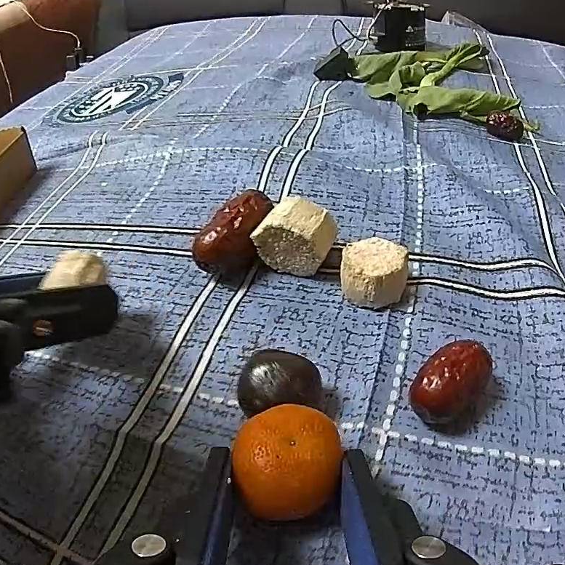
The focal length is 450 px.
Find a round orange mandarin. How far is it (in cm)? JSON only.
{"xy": [286, 462], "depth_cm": 10.7}
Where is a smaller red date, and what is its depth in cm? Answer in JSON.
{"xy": [449, 381], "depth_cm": 12.7}
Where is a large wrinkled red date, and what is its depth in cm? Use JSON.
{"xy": [231, 231], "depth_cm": 17.9}
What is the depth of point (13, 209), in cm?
26.5
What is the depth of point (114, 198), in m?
0.249
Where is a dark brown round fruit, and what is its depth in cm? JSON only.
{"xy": [278, 381], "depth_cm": 13.6}
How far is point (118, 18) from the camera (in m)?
1.237
